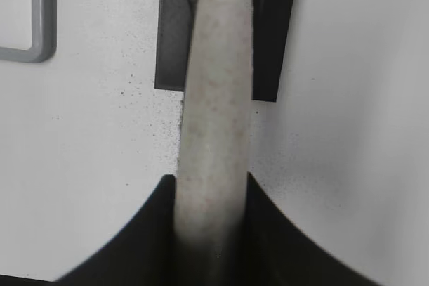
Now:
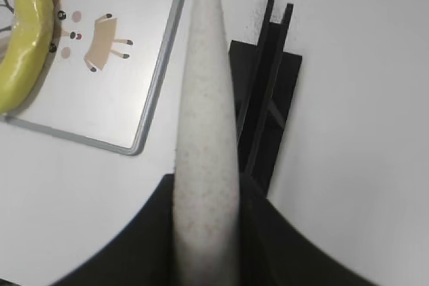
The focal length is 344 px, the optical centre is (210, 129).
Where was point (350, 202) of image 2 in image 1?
[413, 99]
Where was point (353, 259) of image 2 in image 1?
[411, 182]
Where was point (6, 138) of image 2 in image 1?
out of view
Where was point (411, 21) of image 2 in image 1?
out of view
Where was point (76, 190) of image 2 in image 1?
out of view
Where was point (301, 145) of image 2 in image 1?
[335, 9]
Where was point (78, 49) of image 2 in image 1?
out of view
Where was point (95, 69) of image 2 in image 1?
out of view
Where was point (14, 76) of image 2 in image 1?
out of view
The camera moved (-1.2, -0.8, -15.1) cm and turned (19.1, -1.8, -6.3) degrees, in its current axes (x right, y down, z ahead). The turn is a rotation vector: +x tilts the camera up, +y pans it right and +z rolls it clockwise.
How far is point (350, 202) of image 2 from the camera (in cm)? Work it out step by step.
In image 1: (413, 99)
Lens distortion: small
Corrected for the turn = (413, 99) rotated by (-19.1, 1.8, 6.3) degrees = (432, 241)
Parallax in x = 432 - 350 = 82 px
Pixels from centre = 432 - 210 = 222 px
Depth = (focal length * move right - pixels from centre * move ahead) / parallax = (344 * (-1.2) - 222 * (-15.1)) / 82 = (-412.8 - (-3352.2)) / 82 = 2939.4 / 82 = 35.8 cm
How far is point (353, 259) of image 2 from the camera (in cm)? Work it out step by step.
In image 1: (411, 182)
Lens distortion: small
Corrected for the turn = (411, 182) rotated by (-19.1, 1.8, 6.3) degrees = (439, 341)
Parallax in x = 439 - 353 = 86 px
Pixels from centre = 439 - 210 = 229 px
Depth = (focal length * move right - pixels from centre * move ahead) / parallax = (344 * (-1.2) - 229 * (-15.1)) / 86 = (-412.8 - (-3457.9)) / 86 = 3045.1 / 86 = 35.4 cm
